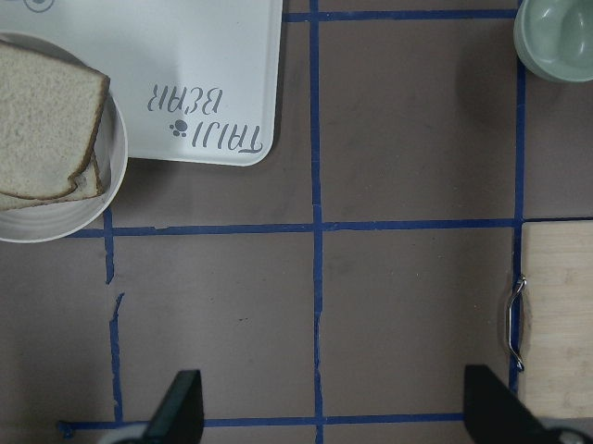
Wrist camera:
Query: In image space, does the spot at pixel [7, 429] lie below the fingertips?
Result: Yes
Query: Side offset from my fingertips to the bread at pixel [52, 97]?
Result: 234 mm left
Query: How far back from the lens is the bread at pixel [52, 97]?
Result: ~387 mm
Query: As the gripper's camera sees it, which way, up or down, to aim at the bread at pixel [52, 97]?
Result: Up
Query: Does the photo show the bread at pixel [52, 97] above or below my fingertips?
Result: Above
